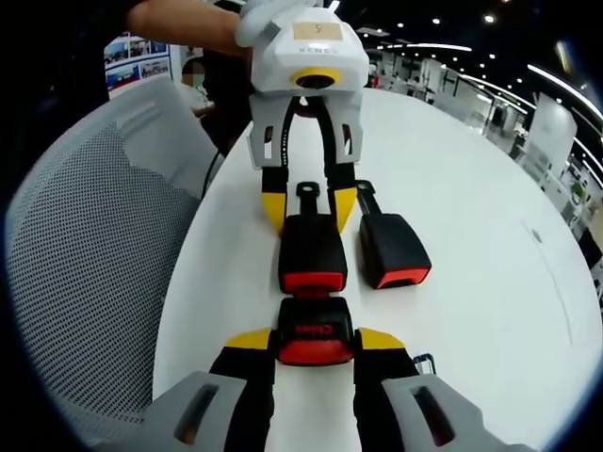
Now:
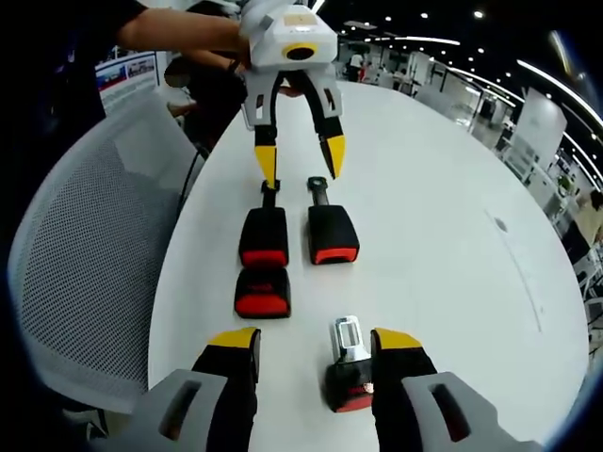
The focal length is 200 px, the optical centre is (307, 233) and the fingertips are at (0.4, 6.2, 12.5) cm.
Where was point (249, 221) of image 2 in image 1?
[288, 233]
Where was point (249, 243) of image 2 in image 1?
[291, 262]
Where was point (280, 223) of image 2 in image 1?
[332, 236]
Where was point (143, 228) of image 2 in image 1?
[150, 233]
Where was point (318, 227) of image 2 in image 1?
[382, 242]
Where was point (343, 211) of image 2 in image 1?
[403, 221]
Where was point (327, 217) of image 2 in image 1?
[388, 230]
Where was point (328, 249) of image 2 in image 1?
[395, 270]
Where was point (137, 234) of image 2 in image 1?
[143, 238]
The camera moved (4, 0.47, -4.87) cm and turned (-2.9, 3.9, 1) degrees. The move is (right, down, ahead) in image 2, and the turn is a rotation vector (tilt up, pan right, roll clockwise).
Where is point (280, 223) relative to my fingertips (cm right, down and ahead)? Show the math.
Match in image 1: (332, 236)
Lens distortion: small
Corrected for the turn = (332, 236) rotated by (2.9, -3.9, -1) degrees = (318, 226)
Shift in x = 318 - 280 = 38 px
Pixels from centre = 318 - 307 = 11 px
Depth = (focal length * move right - pixels from centre * move ahead) / shift = (200 * 4 - 11 * (-4.87)) / 38 = (800 - (-53.57)) / 38 = 853.57 / 38 = 22.5 cm
Right of the camera = (x - centre x) * depth / focal length = (280 - 307) * 22.5 / 200 = -3.0 cm
Down from the camera = (y - centre y) * depth / focal length = (223 - 233) * 22.5 / 200 = -1.1 cm
Offset = (right, down, depth) - fingertips = (-3.0, -1.1, 22.5) - (0.4, 6.2, 12.5) = (-3.4, -7.3, 10.0) cm
Between the fingers? no
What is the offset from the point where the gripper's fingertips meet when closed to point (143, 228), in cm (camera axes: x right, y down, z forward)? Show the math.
Match in image 1: (150, 233)
Lens distortion: too large to triangulate
Depth: about 21.3 cm
Right of the camera: about -23.1 cm
Down from the camera: about -0.7 cm
Offset = (right, down, depth) - fingertips = (-23.1, -0.7, 21.3) - (0.4, 6.2, 12.5) = (-23.5, -6.9, 8.8) cm
Between the fingers? no
